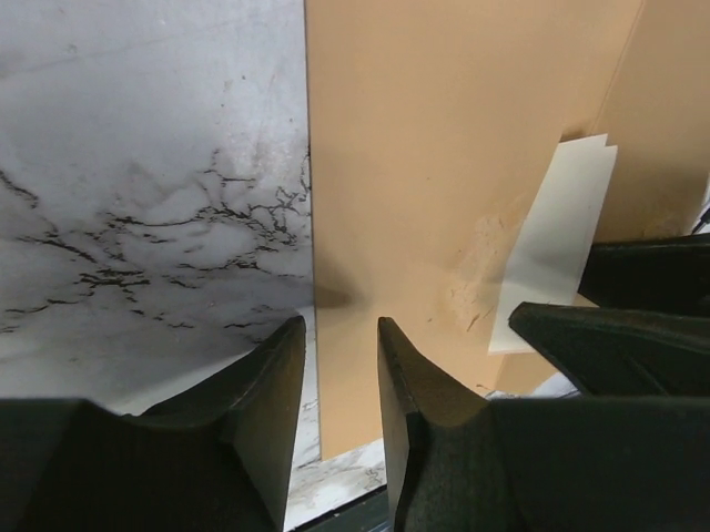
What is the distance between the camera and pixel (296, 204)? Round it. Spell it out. twelve centimetres
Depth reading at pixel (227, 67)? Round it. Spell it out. nine centimetres
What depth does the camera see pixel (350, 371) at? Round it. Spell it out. nineteen centimetres
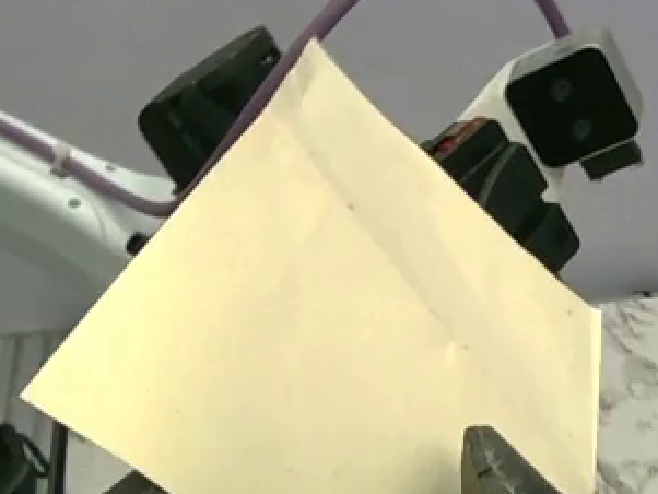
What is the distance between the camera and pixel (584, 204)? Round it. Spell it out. ninety-eight centimetres
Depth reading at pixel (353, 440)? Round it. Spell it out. fifteen centimetres
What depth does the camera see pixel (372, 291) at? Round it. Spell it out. seventeen centimetres
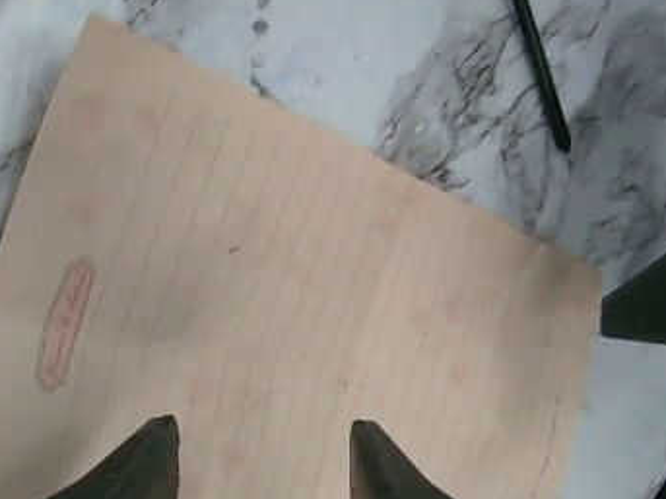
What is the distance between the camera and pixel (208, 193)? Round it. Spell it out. twenty-one centimetres
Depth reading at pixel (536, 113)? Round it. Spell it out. twenty-nine centimetres
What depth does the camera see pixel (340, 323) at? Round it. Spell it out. twenty-three centimetres
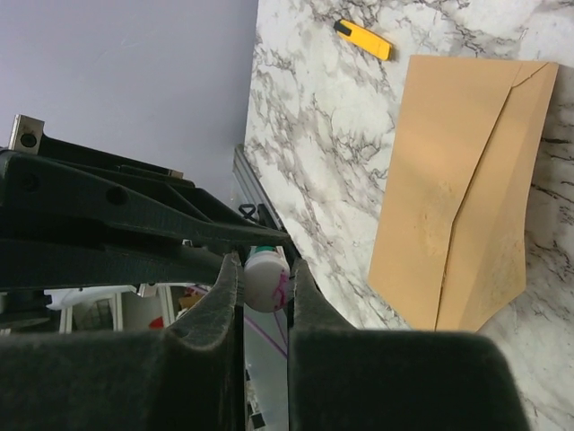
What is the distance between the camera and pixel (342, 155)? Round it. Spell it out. forty centimetres
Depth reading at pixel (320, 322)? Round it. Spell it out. eight centimetres
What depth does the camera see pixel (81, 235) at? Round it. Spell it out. sixteen centimetres
